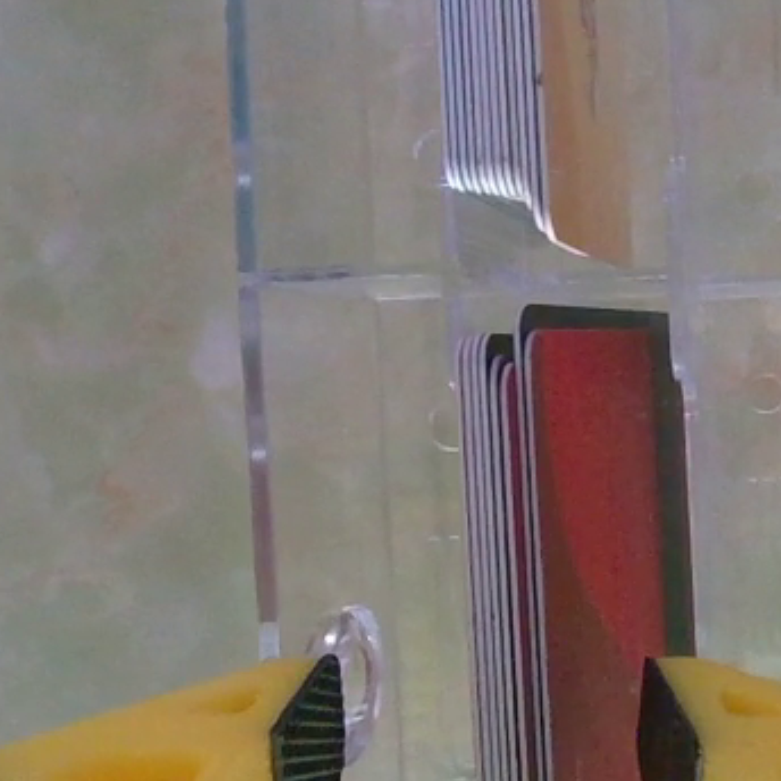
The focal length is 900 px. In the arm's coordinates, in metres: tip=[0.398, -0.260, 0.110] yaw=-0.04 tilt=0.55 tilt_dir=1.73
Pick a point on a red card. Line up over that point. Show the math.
Red card: pixel (595, 575)
Spot straight below the gripper: (487, 646)
Gap right in the image ~ 0.012 m
Gap up in the image ~ 0.007 m
Image right, in the arm's axes = (cos(yaw), sin(yaw)) = (cos(-0.04), sin(-0.04)) = (0.999, -0.040)
Image up, in the arm's axes = (-sin(yaw), cos(yaw)) = (0.040, 0.999)
Move = gap right * image right + gap up * image up = 0.012 * (0.999, -0.040) + 0.007 * (0.040, 0.999) = (0.012, 0.007) m
Target = tip + move = (0.398, -0.260) + (0.012, 0.007) = (0.410, -0.253) m
Distance to move = sqrt(0.012**2 + 0.007**2) = 0.014 m
Lined up before the move (within 0.02 m)? 0.014 < 0.02, so yes
